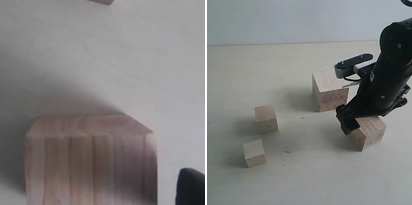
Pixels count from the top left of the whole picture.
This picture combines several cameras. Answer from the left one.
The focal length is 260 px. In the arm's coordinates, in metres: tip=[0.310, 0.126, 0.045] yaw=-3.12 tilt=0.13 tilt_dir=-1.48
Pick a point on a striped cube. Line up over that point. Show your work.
Striped cube: pixel (90, 176)
Going straight down, the gripper lands at: (71, 189)
Offset right in the image ≈ 0.009 m
Offset up in the image ≈ 0.007 m
Image right, in the arm's axes = (cos(yaw), sin(yaw)) = (cos(-3.12), sin(-3.12)) = (-1.000, -0.022)
Image up, in the arm's axes = (-sin(yaw), cos(yaw)) = (0.022, -1.000)
Move = offset right * image right + offset up * image up = 0.009 * (-1.000, -0.022) + 0.007 * (0.022, -1.000) = (-0.009, -0.007) m
New position = tip + move = (0.310, 0.126) + (-0.009, -0.007) = (0.301, 0.119) m
Distance to move = sqrt((-0.009)^2 + (-0.007)^2) = 0.011 m
Lined up before moving (within 0.02 m)? 0.011 < 0.02, so yes
